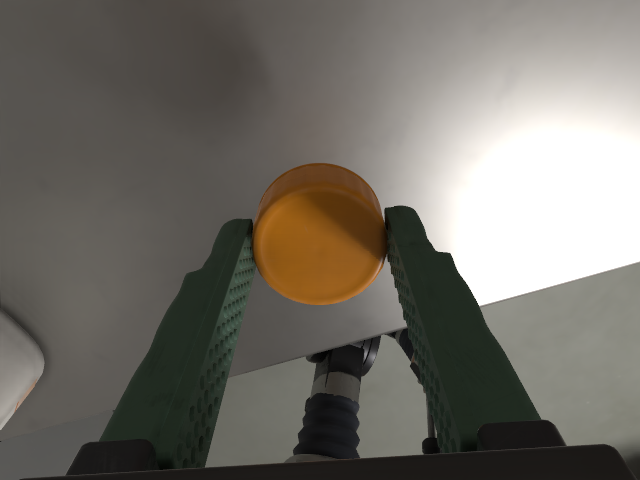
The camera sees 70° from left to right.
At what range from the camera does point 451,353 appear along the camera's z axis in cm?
9.1

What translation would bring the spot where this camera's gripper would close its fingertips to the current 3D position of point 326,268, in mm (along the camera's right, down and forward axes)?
(2, 12, -12)

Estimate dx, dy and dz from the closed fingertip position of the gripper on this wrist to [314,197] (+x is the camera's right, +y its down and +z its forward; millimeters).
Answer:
(-2, -11, -23)

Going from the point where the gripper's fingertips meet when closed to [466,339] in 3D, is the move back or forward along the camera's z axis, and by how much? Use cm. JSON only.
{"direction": "back", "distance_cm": 7.4}

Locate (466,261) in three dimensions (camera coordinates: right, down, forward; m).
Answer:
(0.086, 0.013, 0.266)

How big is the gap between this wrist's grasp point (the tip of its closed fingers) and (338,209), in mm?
24

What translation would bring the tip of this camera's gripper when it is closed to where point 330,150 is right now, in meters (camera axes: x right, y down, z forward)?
(0.006, -0.044, 0.069)

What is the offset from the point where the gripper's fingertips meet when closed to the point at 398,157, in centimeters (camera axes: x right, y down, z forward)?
(4.1, -4.1, 7.0)

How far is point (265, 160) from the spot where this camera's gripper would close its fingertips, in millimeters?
86

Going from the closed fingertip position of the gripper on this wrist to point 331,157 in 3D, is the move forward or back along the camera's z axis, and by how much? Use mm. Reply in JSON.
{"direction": "forward", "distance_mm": 70}

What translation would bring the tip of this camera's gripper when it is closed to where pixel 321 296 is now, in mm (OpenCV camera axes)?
(1, 23, -7)

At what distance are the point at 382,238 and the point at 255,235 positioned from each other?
0.042m

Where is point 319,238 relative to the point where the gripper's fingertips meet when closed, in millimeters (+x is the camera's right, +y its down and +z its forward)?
(0, 2, -17)

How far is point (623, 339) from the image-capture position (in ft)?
4.475

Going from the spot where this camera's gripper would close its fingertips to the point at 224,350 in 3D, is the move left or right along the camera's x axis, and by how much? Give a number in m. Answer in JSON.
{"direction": "left", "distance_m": 0.023}

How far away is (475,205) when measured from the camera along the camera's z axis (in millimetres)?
250

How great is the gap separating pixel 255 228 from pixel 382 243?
43 millimetres

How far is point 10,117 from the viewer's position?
23.0 centimetres

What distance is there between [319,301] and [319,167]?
4.7 cm

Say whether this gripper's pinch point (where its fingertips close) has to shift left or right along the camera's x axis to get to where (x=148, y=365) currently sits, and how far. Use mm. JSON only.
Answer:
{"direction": "left", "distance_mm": 36}
